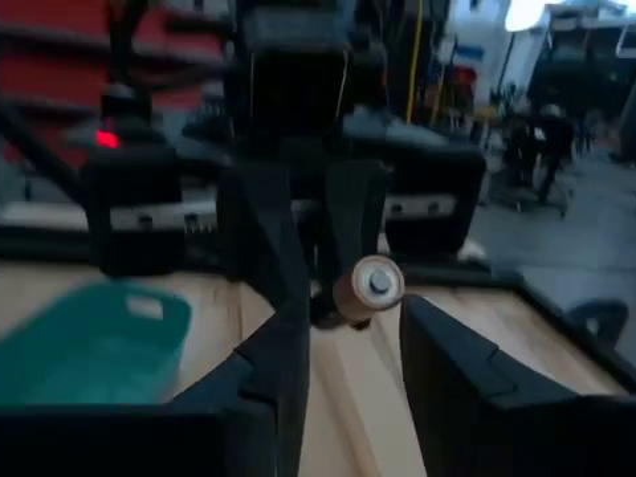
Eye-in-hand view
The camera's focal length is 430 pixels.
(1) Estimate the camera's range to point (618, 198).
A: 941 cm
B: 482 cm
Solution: B
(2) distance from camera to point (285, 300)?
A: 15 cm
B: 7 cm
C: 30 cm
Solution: A
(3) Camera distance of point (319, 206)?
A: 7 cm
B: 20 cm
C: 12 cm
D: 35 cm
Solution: B
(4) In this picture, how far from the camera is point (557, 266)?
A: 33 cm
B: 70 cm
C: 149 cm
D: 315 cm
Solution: D
